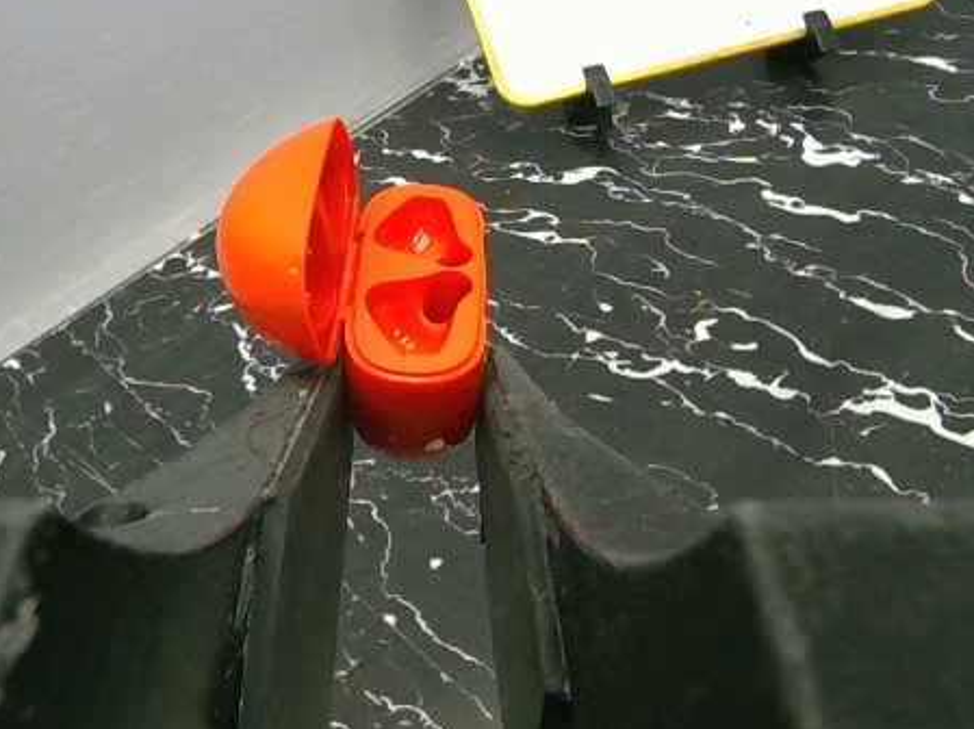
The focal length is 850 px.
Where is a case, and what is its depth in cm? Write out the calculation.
Location: (380, 280)
Edges: (260, 157), (481, 382)
Span in the image = √((481 − 260)² + (382 − 157)²) = 315 px
True span ≈ 4.7 cm
Depth = focal length × true span / span in the image = 850 × 4.7 / 315 = 12.7 cm
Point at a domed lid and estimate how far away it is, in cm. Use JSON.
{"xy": [289, 222], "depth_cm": 11.6}
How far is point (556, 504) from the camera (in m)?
0.08
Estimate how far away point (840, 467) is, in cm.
31.6
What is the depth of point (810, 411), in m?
0.34
